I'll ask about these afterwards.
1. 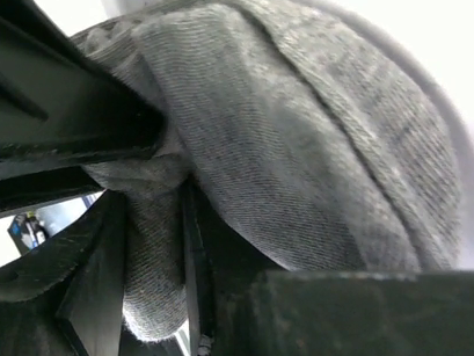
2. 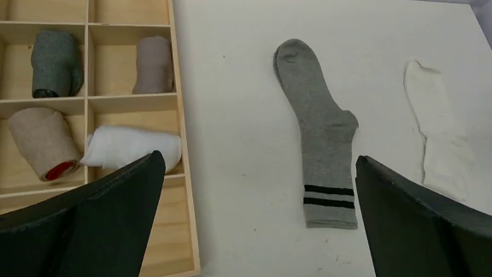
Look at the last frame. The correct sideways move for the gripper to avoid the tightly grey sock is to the left.
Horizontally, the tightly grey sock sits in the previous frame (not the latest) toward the right.
